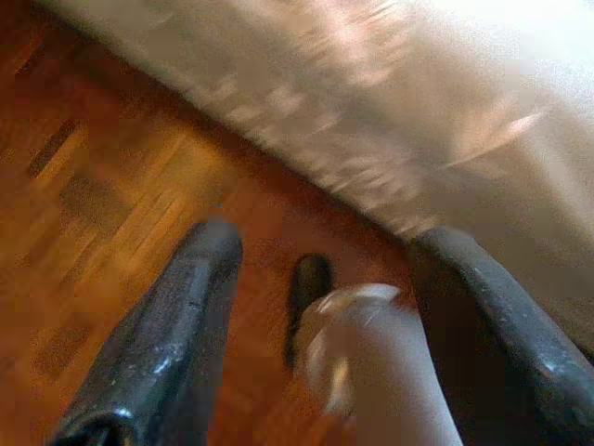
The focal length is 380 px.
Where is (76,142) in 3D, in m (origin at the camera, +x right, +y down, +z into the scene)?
(-0.416, -0.151, 0.700)

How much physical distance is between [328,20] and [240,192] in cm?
44.5

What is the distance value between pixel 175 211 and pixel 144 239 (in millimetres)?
73

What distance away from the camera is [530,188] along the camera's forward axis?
0.257 meters

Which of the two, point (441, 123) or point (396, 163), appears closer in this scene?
point (441, 123)

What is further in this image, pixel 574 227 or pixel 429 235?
pixel 574 227

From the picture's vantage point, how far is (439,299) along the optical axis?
8.5cm

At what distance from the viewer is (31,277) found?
65.8 cm

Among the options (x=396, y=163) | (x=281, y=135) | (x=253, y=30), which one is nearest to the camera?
(x=253, y=30)

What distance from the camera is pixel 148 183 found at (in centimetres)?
67.2

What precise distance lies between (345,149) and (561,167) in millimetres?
162

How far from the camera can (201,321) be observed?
0.062 meters

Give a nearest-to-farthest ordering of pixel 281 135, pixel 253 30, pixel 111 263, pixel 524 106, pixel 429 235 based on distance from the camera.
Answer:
pixel 429 235
pixel 524 106
pixel 253 30
pixel 281 135
pixel 111 263

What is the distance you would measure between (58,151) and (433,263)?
788mm

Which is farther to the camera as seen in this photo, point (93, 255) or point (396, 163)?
point (93, 255)

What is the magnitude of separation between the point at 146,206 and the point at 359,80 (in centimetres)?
51.5

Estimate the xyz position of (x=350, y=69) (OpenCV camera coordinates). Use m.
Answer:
(0.037, -0.108, 0.262)

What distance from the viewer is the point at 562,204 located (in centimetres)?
25.4

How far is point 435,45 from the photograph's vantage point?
24.2cm

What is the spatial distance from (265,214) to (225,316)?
59.7cm

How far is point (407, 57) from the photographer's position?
0.248 meters

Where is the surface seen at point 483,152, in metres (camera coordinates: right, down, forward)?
(0.127, -0.048, 0.256)

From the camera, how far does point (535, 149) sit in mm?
243
